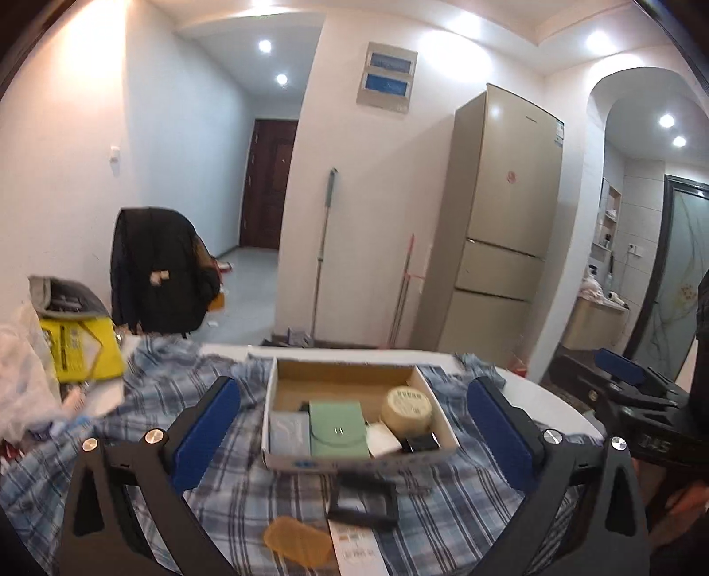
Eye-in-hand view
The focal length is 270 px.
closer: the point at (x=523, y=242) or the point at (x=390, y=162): The point at (x=523, y=242).
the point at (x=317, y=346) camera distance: 6.2 feet.
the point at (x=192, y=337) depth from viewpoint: 5.5 feet.
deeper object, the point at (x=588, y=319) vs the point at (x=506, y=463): The point at (x=588, y=319).
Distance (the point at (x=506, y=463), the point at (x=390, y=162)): 5.5 feet.
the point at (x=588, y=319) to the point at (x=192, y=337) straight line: 9.4 feet.
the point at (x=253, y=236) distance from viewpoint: 13.7 feet.
